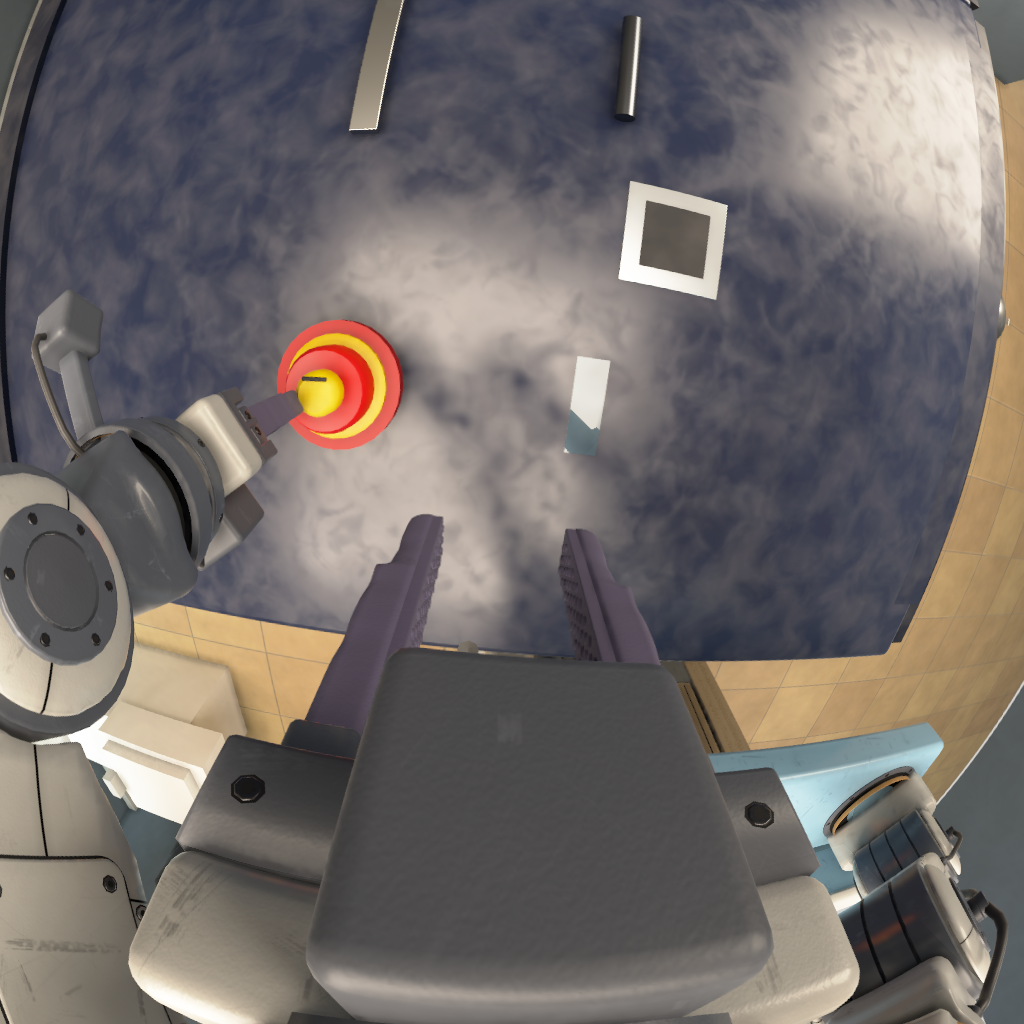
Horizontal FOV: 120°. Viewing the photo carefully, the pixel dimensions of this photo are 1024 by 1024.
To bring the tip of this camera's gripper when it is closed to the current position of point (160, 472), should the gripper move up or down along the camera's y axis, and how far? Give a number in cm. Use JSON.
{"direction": "up", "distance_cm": 2.5}

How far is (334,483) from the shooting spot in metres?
0.385

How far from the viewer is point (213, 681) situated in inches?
59.67

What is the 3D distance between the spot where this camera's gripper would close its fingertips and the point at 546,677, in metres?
0.122

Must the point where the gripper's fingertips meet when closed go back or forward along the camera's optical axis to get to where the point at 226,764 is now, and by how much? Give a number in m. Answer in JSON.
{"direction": "back", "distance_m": 0.117}

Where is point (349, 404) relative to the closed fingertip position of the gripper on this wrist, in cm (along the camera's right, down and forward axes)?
(-10.9, -8.5, 15.3)

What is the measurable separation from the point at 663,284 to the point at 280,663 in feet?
5.736

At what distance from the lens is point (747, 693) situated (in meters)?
1.688

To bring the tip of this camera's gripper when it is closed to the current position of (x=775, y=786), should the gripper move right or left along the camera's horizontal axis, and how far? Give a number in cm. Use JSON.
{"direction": "right", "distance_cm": 4.2}

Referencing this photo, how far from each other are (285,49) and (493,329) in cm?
31.5

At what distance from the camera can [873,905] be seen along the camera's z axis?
13.6 centimetres

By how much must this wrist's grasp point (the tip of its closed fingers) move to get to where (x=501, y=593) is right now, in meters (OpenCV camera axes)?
(-0.006, 0.060, 0.256)

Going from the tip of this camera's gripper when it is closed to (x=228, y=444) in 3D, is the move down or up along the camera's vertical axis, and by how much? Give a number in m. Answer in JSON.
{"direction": "up", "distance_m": 0.038}

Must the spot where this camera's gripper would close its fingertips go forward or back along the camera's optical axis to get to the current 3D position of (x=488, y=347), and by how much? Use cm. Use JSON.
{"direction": "forward", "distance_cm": 17.9}

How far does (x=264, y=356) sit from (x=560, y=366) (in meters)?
0.234

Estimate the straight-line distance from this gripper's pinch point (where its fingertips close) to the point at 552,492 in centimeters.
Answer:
22.6

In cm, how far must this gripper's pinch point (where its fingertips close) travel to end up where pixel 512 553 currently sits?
24.3

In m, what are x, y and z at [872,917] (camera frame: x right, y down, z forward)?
(0.170, 0.191, 0.129)

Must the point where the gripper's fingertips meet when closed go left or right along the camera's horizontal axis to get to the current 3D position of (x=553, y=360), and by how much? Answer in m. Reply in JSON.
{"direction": "right", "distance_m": 0.034}

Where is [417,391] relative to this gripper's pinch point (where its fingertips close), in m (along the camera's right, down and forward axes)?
(-0.068, -0.102, 0.190)
